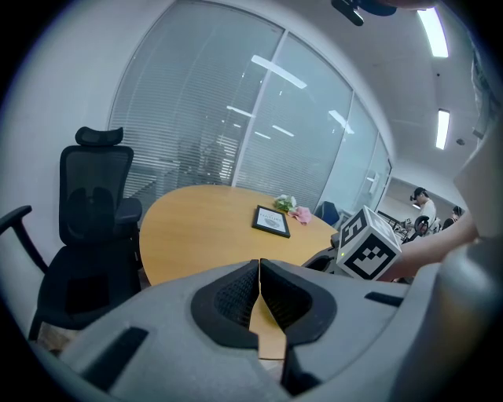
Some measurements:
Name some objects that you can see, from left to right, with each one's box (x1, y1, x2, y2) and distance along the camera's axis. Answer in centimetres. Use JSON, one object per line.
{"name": "white flower bouquet", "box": [274, 195, 296, 212], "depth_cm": 70.6}
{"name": "pink flower", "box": [288, 206, 312, 225], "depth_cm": 69.4}
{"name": "blue chair", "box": [314, 201, 340, 226], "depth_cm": 135.5}

